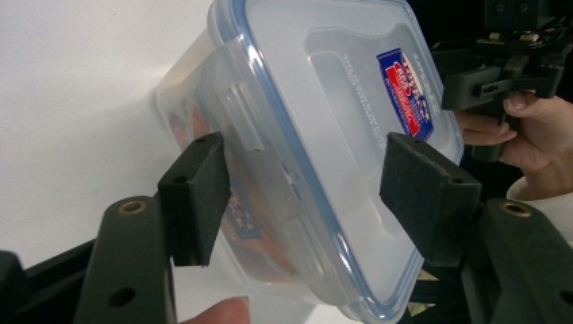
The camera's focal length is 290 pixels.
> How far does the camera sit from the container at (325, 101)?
Its depth is about 88 millimetres.
